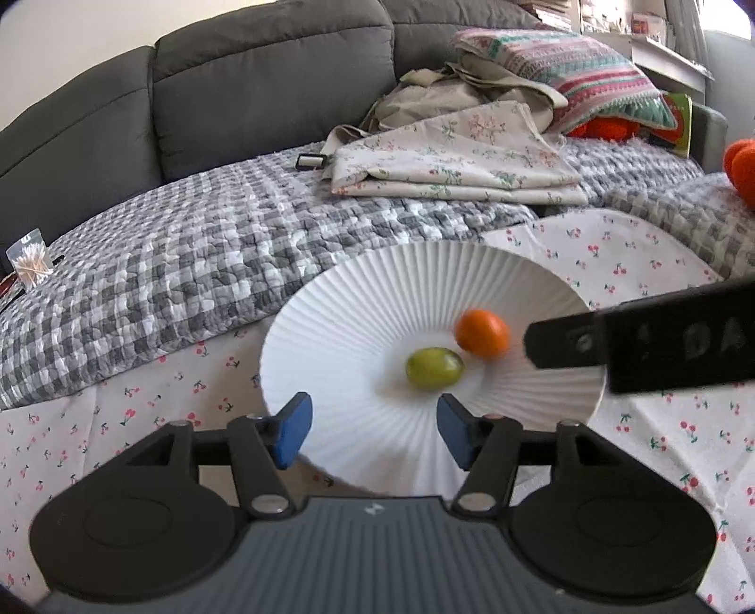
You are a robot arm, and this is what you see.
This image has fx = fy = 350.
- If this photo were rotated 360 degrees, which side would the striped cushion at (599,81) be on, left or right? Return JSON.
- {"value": "right"}
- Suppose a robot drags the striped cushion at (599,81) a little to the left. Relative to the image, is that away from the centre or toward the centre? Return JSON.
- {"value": "toward the centre"}
